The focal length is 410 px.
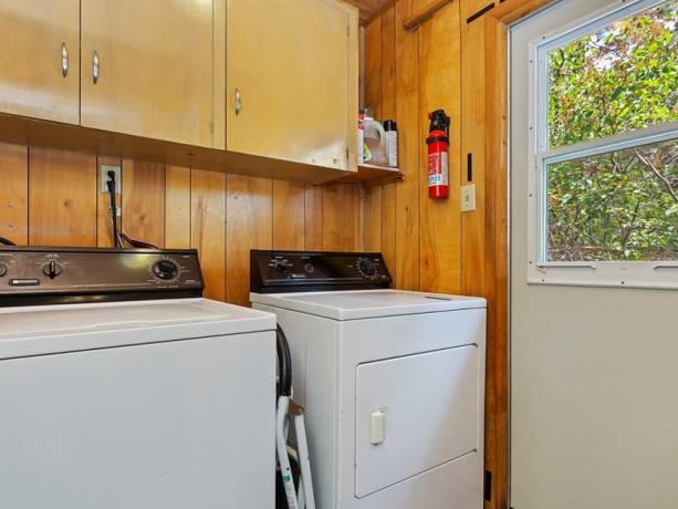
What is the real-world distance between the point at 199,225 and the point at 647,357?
170 cm

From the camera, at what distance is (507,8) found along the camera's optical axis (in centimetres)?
163

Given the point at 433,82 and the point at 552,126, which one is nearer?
the point at 552,126

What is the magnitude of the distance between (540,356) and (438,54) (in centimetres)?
138

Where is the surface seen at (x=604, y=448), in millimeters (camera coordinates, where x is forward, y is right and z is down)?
(1410, 892, 657)

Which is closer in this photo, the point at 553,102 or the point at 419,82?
the point at 553,102

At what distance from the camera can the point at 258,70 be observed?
1.58 m

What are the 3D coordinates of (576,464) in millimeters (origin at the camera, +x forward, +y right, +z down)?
(1475, 840, 745)

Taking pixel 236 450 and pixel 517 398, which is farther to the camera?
pixel 517 398

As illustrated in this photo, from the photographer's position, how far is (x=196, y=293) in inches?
58.6

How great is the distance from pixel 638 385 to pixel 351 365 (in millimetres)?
926

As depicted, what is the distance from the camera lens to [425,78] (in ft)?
6.49

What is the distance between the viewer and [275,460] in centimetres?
117

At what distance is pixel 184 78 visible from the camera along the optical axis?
141 centimetres

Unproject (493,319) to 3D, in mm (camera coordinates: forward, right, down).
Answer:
(1665, 618, 262)

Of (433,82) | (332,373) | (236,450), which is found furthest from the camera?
(433,82)

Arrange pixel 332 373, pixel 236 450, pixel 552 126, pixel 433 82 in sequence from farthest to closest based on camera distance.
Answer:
pixel 433 82
pixel 552 126
pixel 332 373
pixel 236 450

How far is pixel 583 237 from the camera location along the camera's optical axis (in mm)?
1502

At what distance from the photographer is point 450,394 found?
1486 mm

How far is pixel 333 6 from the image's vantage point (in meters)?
1.81

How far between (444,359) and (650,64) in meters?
1.17

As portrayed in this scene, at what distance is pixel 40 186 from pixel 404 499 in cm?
170

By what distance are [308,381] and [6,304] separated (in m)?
0.94
